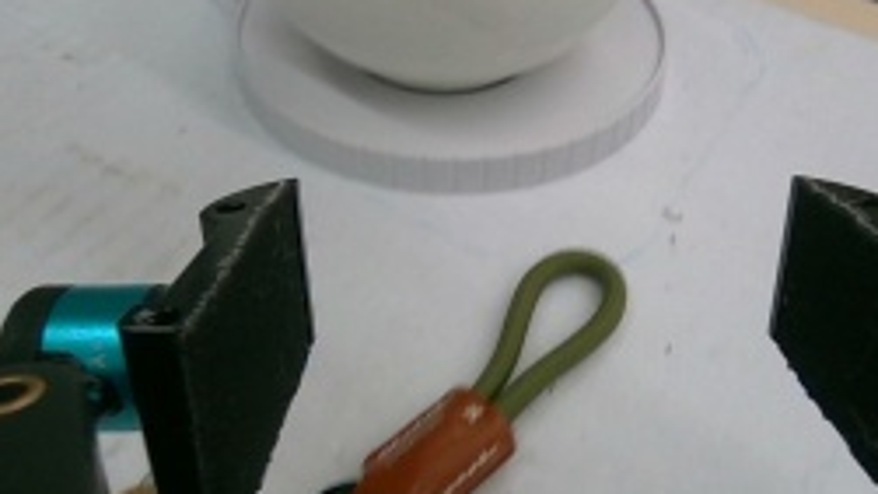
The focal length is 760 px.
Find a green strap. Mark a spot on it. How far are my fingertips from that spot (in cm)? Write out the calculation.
Where the fingertips would meet: pixel (541, 331), depth ≈ 11.2 cm
Green strap: pixel (571, 264), depth ≈ 22.9 cm
Ahead = object depth − fingertip depth = 22.9 − 11.2 = 11.7 cm
Right of the fingertips ≈ 1.9 cm
Down from the fingertips ≈ -1.1 cm
Distance = √(ahead² + right² + down²) = √(11.7² + 1.9² + (-1.1)²) = 11.9 cm
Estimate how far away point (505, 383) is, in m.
0.202
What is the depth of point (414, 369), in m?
0.205
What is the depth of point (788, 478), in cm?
18.9
